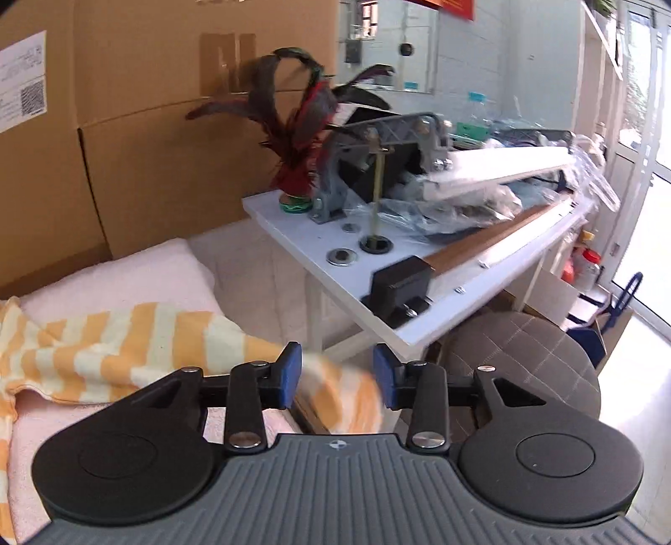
I'd like the distance from the camera to the spot at (416,78). (in m) Number only.
0.439
distance camera the spot at (523,487)
(in m) Number only.
0.039
Can you tell how far the spot at (474,181) is from the camera, in m? Number only.
0.235
How far back is the spot at (536,86) relative to the spot at (152,433), as seen by the camera, in m? Number only.
0.439
I'd like to know the distance between the spot at (523,487) and the spot at (536,86). (in m) Number only.
0.747
How far into the scene is the spot at (211,297), counting from the camera, in m? Number only.
0.249
i need the depth for the spot at (392,319)
(in m) Number only.
0.219
